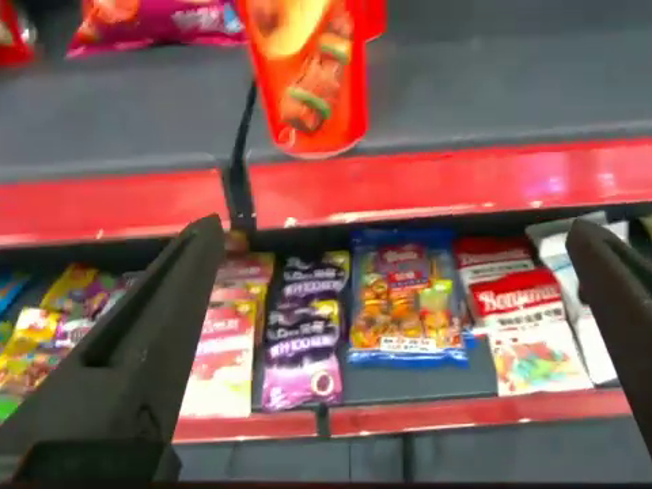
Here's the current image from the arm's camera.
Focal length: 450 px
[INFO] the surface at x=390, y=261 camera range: 67 centimeters
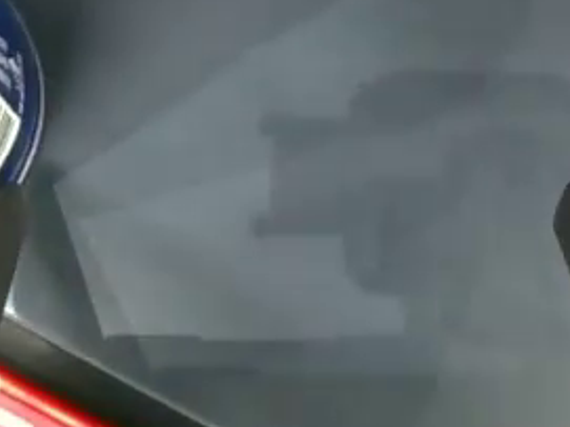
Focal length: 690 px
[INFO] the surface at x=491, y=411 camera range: 14 centimeters
